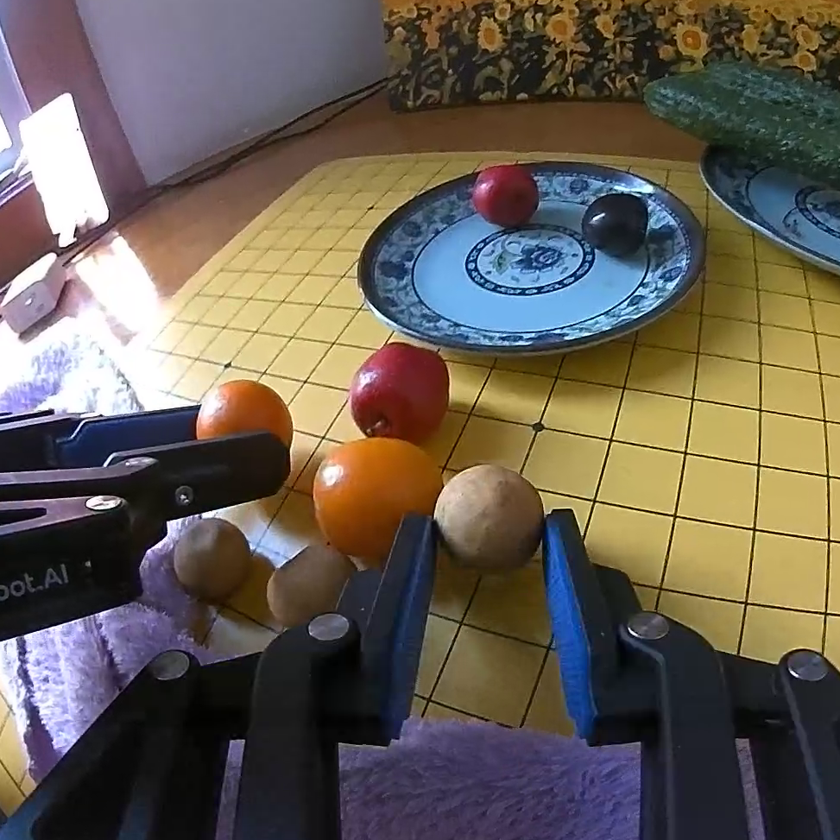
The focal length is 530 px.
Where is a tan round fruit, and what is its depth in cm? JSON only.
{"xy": [488, 512], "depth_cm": 11.2}
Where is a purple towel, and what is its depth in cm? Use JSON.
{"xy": [469, 828], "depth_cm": 7.6}
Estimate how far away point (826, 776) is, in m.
0.043
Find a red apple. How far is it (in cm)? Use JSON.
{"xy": [396, 399], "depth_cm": 15.2}
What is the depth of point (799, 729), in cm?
5.2
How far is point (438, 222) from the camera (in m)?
0.257
